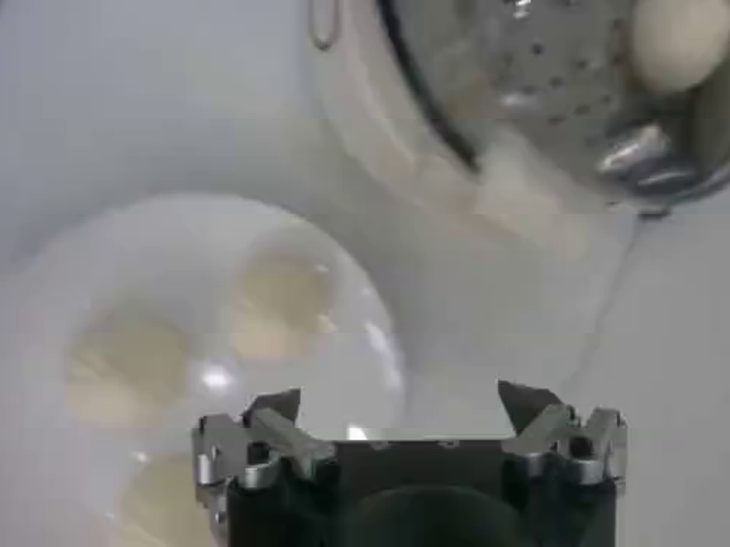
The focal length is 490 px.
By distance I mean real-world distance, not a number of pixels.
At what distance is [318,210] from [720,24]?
12.41 inches

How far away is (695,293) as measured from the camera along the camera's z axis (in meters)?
0.509

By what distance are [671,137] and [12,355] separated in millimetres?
483

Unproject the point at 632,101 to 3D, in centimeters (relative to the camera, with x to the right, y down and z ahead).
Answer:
(19.9, -12.8, 36.0)

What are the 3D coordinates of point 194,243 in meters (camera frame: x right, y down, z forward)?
(-0.127, -0.022, 0.370)

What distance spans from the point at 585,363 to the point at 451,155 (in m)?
0.383

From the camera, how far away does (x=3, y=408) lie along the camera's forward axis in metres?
0.334

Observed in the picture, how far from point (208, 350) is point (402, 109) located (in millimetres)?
232

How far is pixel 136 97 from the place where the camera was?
0.360 metres

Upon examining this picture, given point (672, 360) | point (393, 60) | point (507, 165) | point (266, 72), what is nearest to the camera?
point (507, 165)

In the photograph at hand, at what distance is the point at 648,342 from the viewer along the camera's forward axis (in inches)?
20.61

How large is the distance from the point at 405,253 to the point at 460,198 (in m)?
0.155

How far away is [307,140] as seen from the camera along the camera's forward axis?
0.415 meters

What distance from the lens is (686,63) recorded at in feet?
1.082

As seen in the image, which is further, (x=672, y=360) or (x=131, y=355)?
(x=672, y=360)

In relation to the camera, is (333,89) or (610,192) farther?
(333,89)

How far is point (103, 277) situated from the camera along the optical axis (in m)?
0.347

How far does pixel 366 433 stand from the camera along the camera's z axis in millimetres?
431

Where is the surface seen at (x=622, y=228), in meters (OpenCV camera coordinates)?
(0.309, -0.054, 0.580)

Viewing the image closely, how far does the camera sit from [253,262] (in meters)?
0.388

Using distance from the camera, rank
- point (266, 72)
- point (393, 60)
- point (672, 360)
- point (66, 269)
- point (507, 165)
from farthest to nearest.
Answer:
1. point (672, 360)
2. point (266, 72)
3. point (66, 269)
4. point (393, 60)
5. point (507, 165)

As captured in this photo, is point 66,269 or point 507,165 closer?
point 507,165

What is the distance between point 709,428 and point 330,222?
1.284 feet
